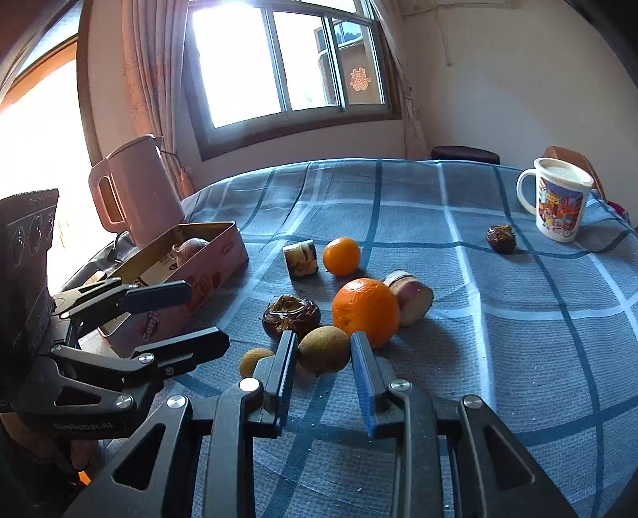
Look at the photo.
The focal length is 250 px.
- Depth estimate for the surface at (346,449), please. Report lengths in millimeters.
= 108
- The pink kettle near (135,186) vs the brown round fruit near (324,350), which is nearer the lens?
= brown round fruit
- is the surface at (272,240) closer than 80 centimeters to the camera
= Yes.
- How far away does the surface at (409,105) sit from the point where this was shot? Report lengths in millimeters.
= 1777
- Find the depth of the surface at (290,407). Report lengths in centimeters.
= 13.4
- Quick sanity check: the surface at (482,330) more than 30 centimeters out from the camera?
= No.
